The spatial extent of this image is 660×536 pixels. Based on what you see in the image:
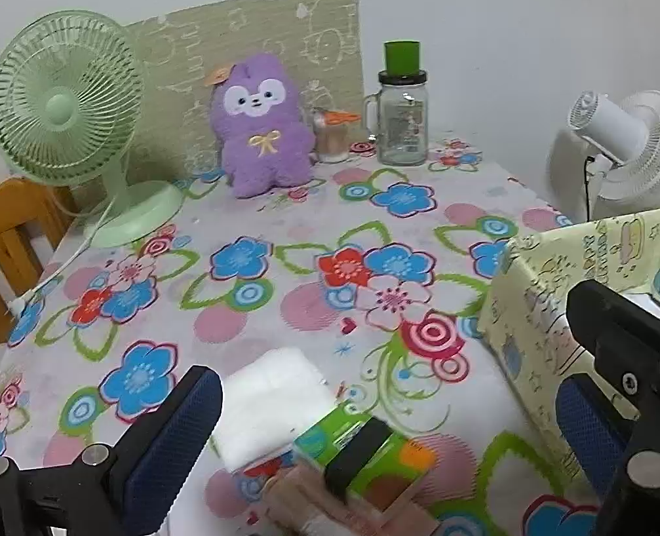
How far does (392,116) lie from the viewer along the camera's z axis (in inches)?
21.80

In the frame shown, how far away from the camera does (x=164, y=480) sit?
0.264 ft

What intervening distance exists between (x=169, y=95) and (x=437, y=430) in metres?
0.618

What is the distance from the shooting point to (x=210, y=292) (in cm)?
40.7

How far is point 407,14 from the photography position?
22.97 inches

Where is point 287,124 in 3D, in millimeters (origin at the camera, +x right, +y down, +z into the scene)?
(-64, -202, 549)

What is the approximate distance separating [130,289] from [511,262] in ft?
1.307

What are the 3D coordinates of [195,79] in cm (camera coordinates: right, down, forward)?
(-22.8, -30.1, 58.4)

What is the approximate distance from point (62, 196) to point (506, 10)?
885 mm

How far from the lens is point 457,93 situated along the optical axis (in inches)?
26.94

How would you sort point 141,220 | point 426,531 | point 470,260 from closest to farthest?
point 426,531 < point 470,260 < point 141,220

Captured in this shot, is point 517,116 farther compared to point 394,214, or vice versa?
point 517,116

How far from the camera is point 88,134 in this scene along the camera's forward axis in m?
0.393

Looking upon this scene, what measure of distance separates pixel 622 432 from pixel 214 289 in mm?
392

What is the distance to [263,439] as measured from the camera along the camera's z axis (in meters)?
0.251

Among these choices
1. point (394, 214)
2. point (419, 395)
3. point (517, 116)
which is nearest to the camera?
point (419, 395)

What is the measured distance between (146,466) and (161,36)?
2.139 ft

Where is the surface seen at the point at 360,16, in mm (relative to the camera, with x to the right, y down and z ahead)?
(38, -416, 574)

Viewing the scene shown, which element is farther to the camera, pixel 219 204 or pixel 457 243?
pixel 219 204

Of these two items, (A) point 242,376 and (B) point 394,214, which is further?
(B) point 394,214

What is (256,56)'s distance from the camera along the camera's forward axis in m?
0.576

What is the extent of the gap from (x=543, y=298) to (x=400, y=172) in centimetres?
40.5

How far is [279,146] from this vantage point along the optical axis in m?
0.545
